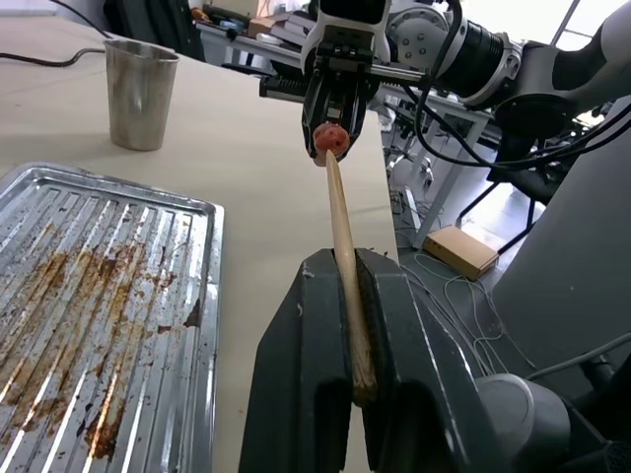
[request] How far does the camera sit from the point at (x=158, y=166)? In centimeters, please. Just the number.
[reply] 35.0
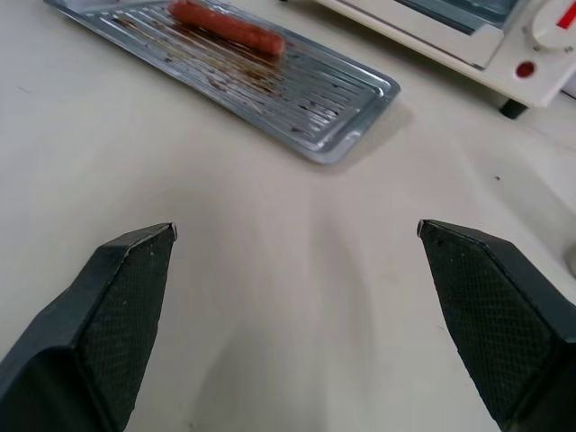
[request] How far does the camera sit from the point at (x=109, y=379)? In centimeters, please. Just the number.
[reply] 6.3
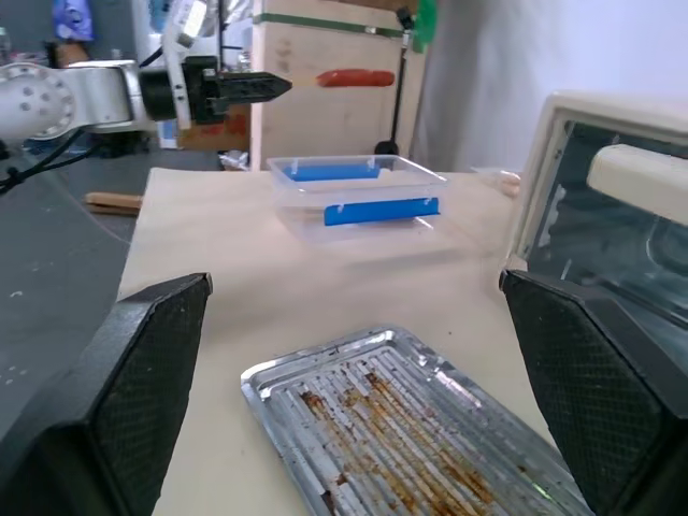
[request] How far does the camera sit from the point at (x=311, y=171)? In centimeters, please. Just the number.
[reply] 57.8
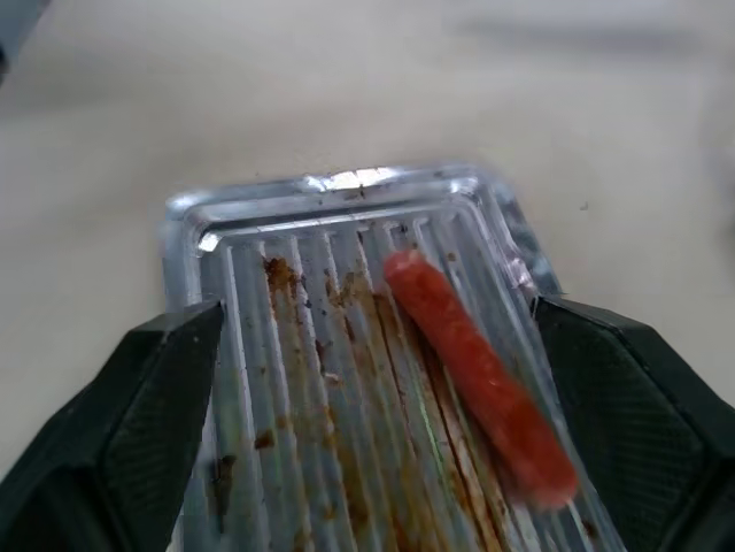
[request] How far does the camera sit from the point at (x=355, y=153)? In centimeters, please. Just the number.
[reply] 20.5
